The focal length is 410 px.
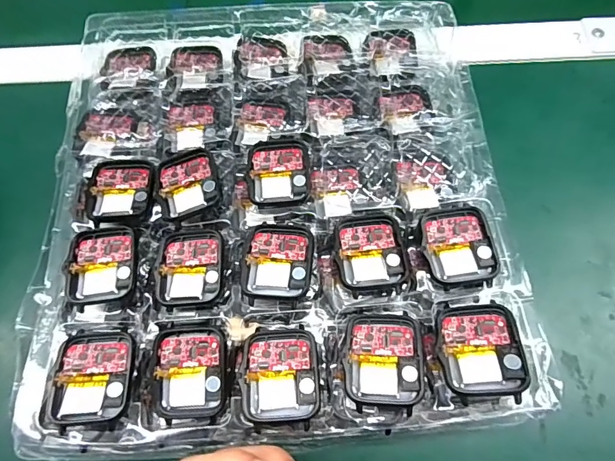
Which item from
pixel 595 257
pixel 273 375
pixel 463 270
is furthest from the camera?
pixel 595 257

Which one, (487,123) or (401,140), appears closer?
(401,140)

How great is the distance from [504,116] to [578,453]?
233 millimetres

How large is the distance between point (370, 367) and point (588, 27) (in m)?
0.349

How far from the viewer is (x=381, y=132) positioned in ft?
0.864

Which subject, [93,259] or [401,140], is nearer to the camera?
[93,259]

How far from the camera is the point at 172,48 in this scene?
0.975ft

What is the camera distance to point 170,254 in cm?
23.3

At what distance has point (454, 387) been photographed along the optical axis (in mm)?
193

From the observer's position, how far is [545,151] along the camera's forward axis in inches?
12.04

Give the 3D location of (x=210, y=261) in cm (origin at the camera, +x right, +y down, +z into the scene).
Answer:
(-5.5, 1.8, 23.1)

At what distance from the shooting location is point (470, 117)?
0.852ft

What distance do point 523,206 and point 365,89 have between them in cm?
14.3

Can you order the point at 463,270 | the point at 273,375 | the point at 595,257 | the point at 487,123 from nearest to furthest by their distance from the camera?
the point at 273,375
the point at 463,270
the point at 595,257
the point at 487,123

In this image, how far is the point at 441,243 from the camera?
8.91 inches

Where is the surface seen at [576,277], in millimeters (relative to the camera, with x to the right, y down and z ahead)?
(179, 31, 272)

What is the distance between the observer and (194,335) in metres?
0.209

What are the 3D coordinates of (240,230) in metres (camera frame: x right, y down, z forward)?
(-0.039, 0.000, 0.233)

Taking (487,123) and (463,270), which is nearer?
(463,270)

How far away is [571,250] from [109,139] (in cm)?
32.2

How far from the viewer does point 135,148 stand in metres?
0.263

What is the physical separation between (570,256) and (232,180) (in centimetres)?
23.2

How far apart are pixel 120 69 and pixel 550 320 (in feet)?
1.115
